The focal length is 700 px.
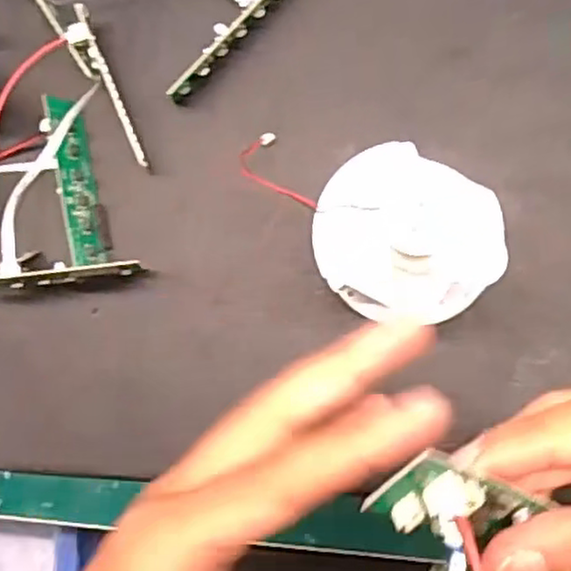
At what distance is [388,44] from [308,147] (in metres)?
0.060

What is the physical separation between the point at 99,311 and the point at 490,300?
179 mm

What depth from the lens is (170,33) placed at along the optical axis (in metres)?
0.337

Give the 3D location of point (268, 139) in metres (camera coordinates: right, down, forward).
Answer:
(-0.008, -0.067, 0.323)

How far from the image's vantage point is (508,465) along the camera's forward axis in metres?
0.175

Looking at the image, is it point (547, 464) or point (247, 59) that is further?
point (247, 59)

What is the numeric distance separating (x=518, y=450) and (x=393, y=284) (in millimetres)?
110

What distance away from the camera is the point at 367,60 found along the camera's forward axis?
0.322 meters

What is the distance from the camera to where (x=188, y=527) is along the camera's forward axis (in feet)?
0.628

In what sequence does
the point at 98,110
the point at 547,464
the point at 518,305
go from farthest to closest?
the point at 98,110
the point at 518,305
the point at 547,464

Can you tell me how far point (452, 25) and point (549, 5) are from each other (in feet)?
0.136

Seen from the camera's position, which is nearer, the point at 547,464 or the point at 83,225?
the point at 547,464

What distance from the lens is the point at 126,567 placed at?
19.5 centimetres

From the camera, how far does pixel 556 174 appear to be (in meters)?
0.307

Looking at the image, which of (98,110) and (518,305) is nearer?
(518,305)

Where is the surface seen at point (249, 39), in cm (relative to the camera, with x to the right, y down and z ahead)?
(-1.7, -11.5, 32.6)

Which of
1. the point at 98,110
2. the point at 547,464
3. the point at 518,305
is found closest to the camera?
the point at 547,464

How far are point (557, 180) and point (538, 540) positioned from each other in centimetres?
17.6

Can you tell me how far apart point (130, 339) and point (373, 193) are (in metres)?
0.133

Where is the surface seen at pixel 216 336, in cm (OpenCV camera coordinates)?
(-3.2, 2.3, 32.2)

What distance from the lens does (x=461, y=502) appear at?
0.168 m

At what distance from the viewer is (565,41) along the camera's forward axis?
30.8cm

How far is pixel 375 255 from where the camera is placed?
27.8 cm
